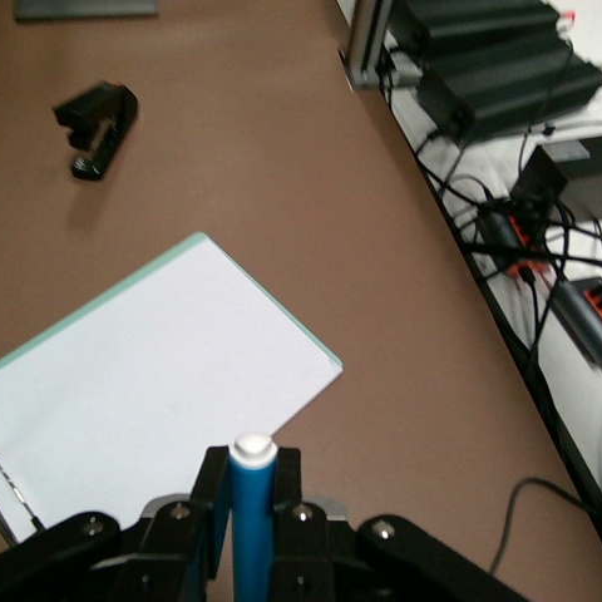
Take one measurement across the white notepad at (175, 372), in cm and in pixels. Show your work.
Real size ≈ 28.3 cm
Opposite edges: (12, 479), (280, 304)
Size in the image = √((280 - 12)² + (479 - 304)²) = 320 px
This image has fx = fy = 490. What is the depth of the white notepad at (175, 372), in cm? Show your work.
Depth = focal length × real size / size in the image = 490 × 28.3 / 320 = 43.3 cm
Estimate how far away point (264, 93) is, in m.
0.684
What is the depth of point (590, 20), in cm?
87.3
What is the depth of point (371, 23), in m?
0.664
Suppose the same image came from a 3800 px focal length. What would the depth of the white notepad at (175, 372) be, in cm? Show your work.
Depth = focal length × real size / size in the image = 3800 × 28.3 / 320 = 336.1 cm
